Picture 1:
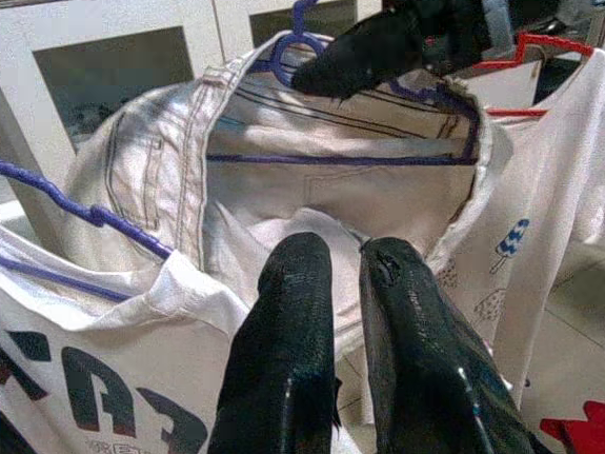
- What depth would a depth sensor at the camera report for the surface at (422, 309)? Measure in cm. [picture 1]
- 6.7 centimeters.
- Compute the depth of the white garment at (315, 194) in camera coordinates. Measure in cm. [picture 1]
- 36.6 centimeters.
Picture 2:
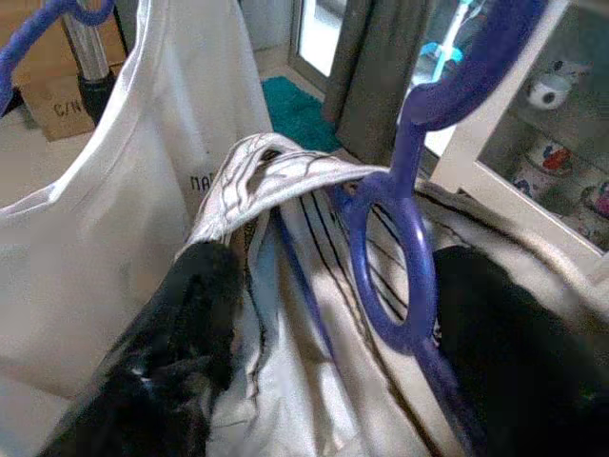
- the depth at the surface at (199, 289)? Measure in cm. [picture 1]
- 19.6 centimeters.
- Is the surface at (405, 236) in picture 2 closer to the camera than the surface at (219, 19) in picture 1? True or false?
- True.
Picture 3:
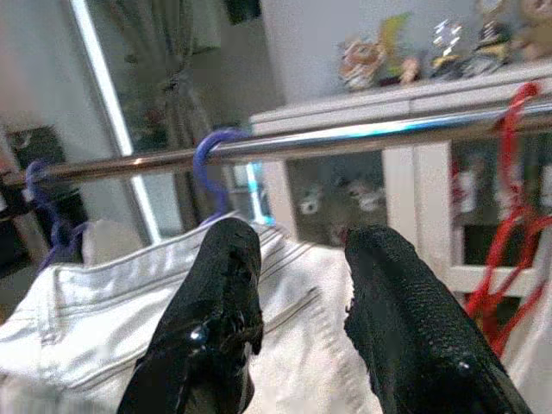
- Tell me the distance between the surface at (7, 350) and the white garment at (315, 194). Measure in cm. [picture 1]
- 25.8 centimeters.
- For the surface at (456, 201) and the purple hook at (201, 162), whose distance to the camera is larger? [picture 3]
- The surface at (456, 201).
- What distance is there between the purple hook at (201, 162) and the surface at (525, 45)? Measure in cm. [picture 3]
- 91.0 centimeters.
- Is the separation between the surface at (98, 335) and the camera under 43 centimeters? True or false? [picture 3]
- True.
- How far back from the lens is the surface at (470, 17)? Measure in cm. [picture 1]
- 20.7 centimeters.
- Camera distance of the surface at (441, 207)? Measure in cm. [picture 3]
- 75.4 centimeters.
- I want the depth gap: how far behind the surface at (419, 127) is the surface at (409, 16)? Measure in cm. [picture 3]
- 67.1 centimeters.
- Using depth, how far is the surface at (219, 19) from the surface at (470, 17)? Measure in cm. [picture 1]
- 66.3 centimeters.
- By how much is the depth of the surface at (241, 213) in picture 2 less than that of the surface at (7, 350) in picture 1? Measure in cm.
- 17.6 centimeters.
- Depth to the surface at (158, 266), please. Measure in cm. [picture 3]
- 23.8 centimeters.
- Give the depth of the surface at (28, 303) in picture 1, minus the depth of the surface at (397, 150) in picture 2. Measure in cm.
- 18.1 centimeters.
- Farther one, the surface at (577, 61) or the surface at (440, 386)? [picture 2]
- The surface at (577, 61).
